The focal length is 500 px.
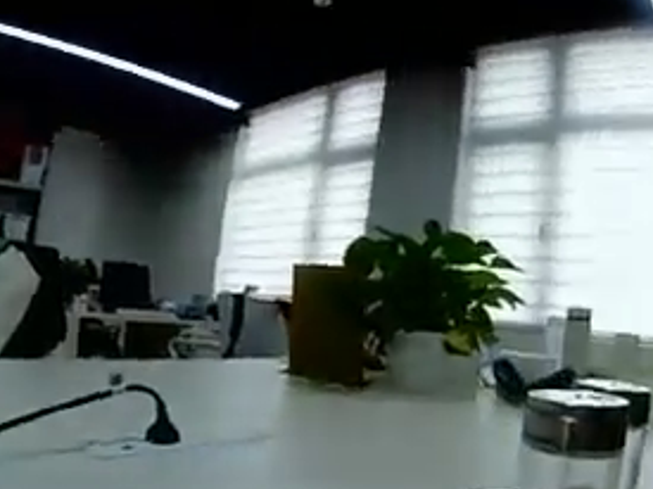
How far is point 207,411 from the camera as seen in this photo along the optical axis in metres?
0.647

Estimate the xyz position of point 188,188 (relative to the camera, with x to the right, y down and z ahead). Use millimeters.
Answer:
(-1466, -616, 5163)

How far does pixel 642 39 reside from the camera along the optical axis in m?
2.280

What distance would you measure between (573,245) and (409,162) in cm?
124.6

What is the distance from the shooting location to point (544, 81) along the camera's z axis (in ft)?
8.840

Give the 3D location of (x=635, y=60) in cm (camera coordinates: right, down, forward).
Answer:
(165.3, -112.2, 229.9)

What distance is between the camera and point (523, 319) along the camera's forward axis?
253.2 centimetres

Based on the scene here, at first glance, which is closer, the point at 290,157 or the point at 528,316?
the point at 528,316

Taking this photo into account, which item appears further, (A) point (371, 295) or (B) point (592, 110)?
(B) point (592, 110)

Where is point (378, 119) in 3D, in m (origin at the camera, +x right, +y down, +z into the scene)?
(0.351, -0.905, 3.532)

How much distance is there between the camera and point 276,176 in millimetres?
4282

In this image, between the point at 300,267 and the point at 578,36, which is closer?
the point at 300,267

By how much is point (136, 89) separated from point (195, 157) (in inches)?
40.67

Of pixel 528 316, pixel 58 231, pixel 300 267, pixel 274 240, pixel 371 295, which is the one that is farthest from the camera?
pixel 58 231

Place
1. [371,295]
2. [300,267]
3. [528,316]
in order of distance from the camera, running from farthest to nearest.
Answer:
[528,316], [300,267], [371,295]

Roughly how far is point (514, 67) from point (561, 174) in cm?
81.3

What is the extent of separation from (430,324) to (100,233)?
4.892m

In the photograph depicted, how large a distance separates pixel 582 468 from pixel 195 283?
477.3 centimetres

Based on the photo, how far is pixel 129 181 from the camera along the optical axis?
541.3 cm

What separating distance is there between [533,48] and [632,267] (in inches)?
59.41

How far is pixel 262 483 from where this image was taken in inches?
15.56

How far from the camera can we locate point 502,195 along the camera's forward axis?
2.774 m

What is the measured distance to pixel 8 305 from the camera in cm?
103.9
